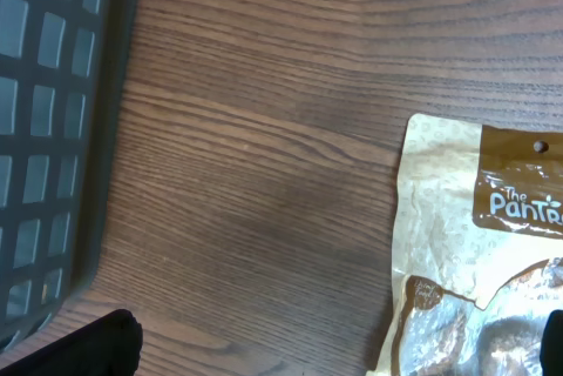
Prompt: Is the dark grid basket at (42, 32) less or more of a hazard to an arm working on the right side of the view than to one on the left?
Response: less

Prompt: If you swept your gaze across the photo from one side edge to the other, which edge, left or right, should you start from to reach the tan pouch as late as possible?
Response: left

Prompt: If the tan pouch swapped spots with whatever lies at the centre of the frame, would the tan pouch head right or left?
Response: left

